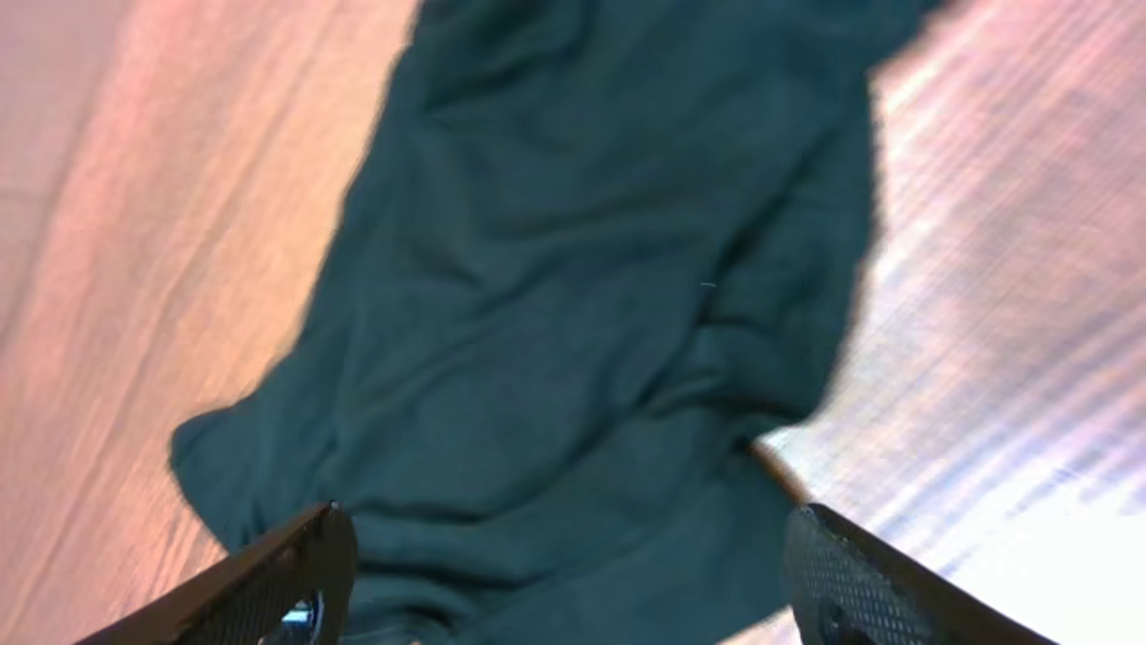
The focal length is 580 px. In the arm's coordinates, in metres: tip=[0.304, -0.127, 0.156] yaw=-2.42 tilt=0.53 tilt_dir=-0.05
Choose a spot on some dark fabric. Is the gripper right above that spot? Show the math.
Dark fabric: at (575, 325)
Where the gripper would land: (721, 378)
Gap right in the picture ≈ -0.068 m
Gap up in the picture ≈ 0.020 m
Picture right, in the arm's axes = (cos(yaw), sin(yaw)) = (cos(-2.42), sin(-2.42)) = (-0.751, -0.661)
Picture up, in the arm's axes = (-sin(yaw), cos(yaw)) = (0.661, -0.751)
Move = gap right × picture right + gap up × picture up = -0.068 × (-0.751, -0.661) + 0.020 × (0.661, -0.751) = (0.064, 0.030) m
Target = tip + move = (0.304, -0.127) + (0.064, 0.030) = (0.368, -0.097) m
Distance to move = √(0.064² + 0.030²) = 0.071 m
Lined up (within 0.02 m)? 0.071 ≥ 0.02, so no
